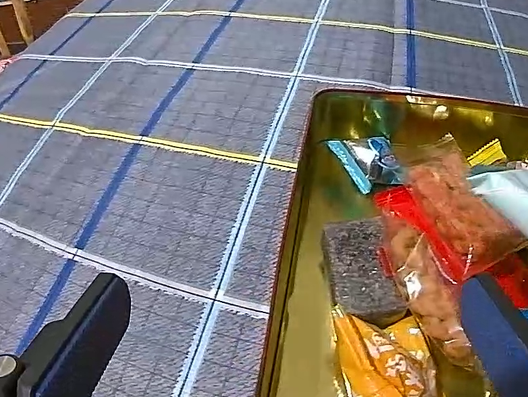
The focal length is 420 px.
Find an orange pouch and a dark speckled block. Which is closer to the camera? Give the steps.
Orange pouch: at (387, 369), depth ≈ 16.1 cm
Dark speckled block: at (356, 268), depth ≈ 20.7 cm
Depths: 16.1 < 20.7
Closer: orange pouch
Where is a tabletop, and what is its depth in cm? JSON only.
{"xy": [164, 78], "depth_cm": 38.2}
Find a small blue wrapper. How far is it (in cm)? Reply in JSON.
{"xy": [366, 159], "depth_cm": 26.6}
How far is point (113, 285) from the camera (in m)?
0.096
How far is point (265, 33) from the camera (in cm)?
43.4
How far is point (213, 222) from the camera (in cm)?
26.6
